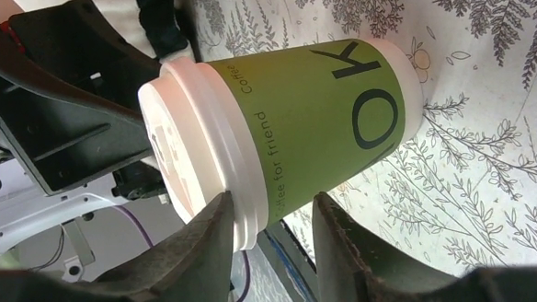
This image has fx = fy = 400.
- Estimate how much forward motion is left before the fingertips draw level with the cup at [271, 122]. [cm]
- 3.0 centimetres
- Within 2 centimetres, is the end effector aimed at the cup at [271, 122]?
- yes
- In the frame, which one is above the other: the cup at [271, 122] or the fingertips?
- the cup at [271, 122]
